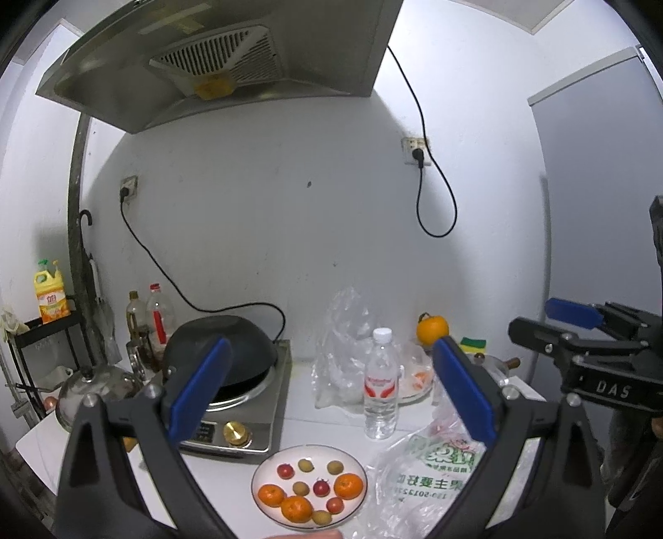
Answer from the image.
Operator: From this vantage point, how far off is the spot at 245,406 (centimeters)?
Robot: 41.8 cm
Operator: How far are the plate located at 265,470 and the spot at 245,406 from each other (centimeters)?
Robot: 13.6 cm
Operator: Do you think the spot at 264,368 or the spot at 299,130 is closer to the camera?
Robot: The spot at 264,368
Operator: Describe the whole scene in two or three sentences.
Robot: A white kitchen counter stands against a plain wall beneath a metal range hood, with a dark wok on a portable cooktop, bottles, and clear plastic bags on it. Near the front, a plate holds small orange, red and greenish-brown round fruits. Black robotic gripper arms with blue pads reach in from the bottom and right of the view.
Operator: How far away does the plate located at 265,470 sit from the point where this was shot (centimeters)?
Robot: 31.4 cm
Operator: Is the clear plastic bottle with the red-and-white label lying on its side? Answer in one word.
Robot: No
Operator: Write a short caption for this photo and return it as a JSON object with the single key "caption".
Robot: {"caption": "Robot grippers at a kitchen counter with a wok and a plate of fruit"}
